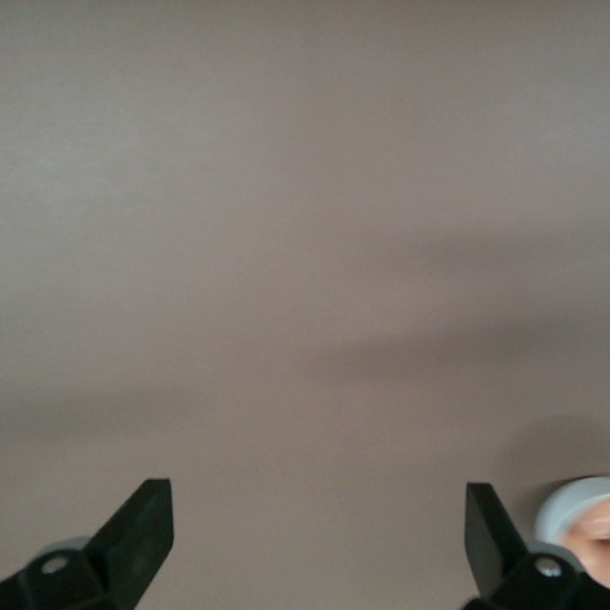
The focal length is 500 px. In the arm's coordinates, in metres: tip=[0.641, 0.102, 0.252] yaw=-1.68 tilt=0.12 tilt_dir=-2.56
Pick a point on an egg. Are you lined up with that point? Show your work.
Egg: at (604, 521)
Going straight down, the gripper lands at: (317, 320)
Gap right in the image ≈ 0.244 m
Gap up in the image ≈ -0.179 m
Image right, in the arm's axes = (cos(yaw), sin(yaw)) = (cos(-1.68), sin(-1.68)) = (-0.109, -0.994)
Image up, in the arm's axes = (-sin(yaw), cos(yaw)) = (0.994, -0.109)
Move = gap right × image right + gap up × image up = 0.244 × (-0.109, -0.994) + (-0.179) × (0.994, -0.109) = (-0.205, -0.223) m
Target = tip + move = (0.641, 0.102) + (-0.205, -0.223) = (0.436, -0.121) m
Distance to move = √((-0.205)² + (-0.223)²) = 0.303 m
Lined up (within 0.02 m)? 0.303 ≥ 0.02, so no
